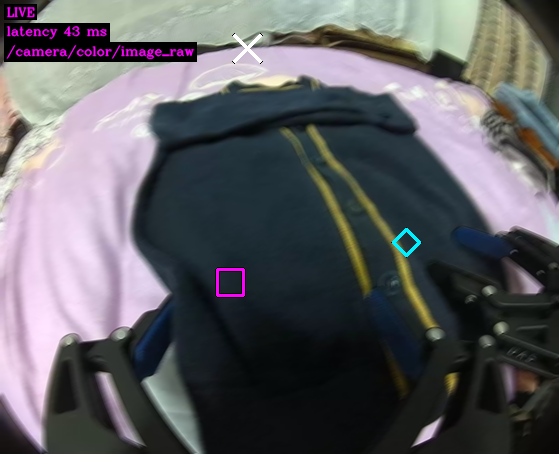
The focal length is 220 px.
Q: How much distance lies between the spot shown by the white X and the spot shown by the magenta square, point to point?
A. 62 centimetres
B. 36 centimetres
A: A.
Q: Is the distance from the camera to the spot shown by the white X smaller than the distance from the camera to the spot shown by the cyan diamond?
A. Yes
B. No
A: B.
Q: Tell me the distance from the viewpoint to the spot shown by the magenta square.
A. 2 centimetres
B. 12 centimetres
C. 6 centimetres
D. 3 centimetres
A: B.
